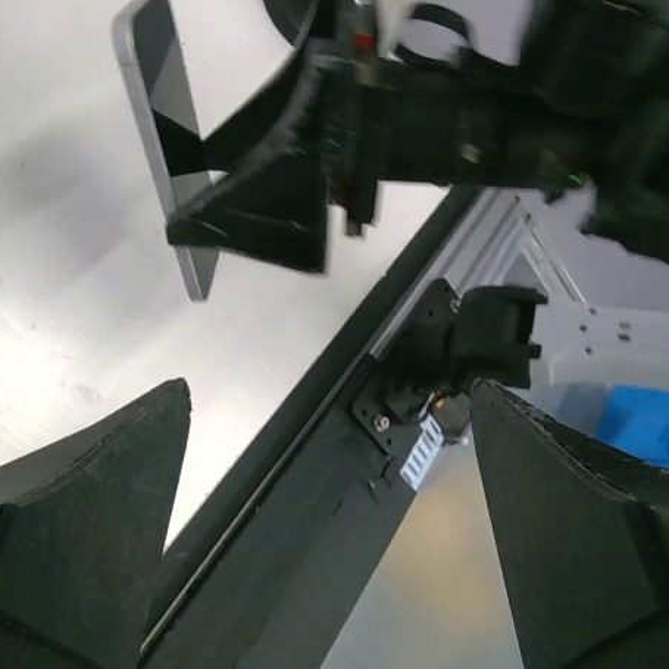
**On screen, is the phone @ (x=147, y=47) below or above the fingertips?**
In the camera image, the phone @ (x=147, y=47) is above the fingertips.

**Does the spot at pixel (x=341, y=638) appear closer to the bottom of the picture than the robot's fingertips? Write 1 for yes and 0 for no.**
1.

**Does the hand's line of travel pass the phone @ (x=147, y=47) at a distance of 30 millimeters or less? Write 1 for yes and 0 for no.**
0

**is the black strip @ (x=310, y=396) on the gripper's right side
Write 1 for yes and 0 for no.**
0

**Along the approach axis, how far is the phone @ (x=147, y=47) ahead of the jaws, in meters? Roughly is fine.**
0.16 meters or so.

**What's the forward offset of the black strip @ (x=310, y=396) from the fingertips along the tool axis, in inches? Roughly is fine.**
7 inches along the approach axis.

